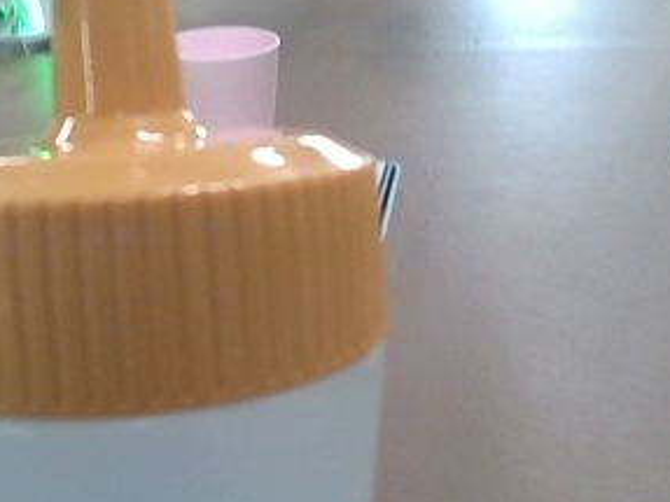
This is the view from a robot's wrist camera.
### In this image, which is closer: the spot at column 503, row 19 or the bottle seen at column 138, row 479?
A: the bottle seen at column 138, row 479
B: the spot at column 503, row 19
A: the bottle seen at column 138, row 479

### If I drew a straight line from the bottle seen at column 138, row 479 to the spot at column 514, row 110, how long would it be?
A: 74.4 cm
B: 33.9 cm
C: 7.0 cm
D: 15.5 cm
A: 74.4 cm

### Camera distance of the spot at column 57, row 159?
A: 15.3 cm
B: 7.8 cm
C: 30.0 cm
B: 7.8 cm

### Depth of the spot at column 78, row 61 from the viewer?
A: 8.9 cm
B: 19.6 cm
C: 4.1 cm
A: 8.9 cm

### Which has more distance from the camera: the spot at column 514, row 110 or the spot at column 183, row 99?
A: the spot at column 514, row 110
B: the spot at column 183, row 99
A: the spot at column 514, row 110

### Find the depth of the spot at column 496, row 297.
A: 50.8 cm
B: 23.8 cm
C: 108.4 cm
A: 50.8 cm

